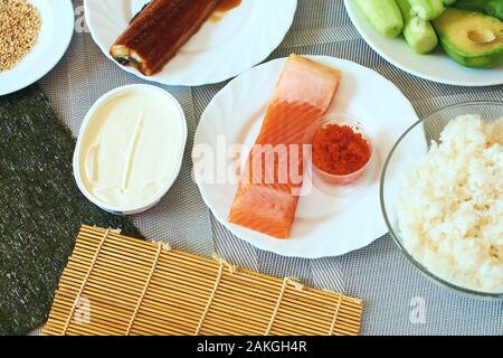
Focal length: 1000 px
Give me the depth of the cream cheese.
1) 114.5 cm
2) 58.4 cm
3) 81.8 cm
3
Give me the depth of the bamboo sushi rolling mat at pixel x=183, y=295.
1) 49.3 cm
2) 77.8 cm
2
Give me the depth of the spot at x=296, y=21.
1) 87.7 cm
2) 51.8 cm
1
